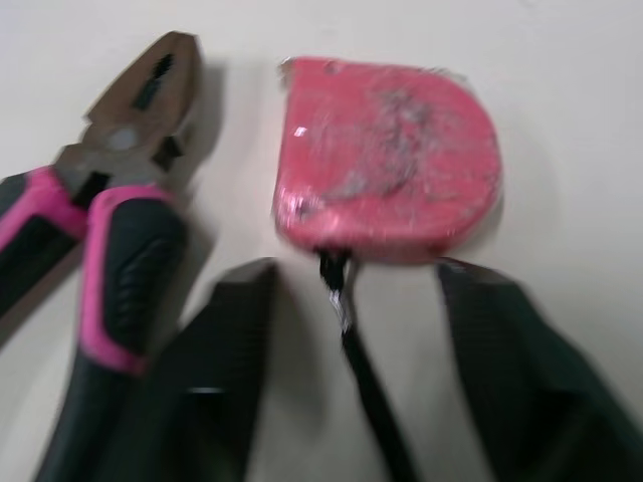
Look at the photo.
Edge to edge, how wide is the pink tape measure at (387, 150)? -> It measures about 5.8 centimetres.
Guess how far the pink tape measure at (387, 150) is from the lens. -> Approximately 10.4 centimetres.
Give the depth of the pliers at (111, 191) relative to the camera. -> Depth: 9.1 centimetres.
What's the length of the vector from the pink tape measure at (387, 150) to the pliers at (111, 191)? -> It's about 6.9 centimetres.
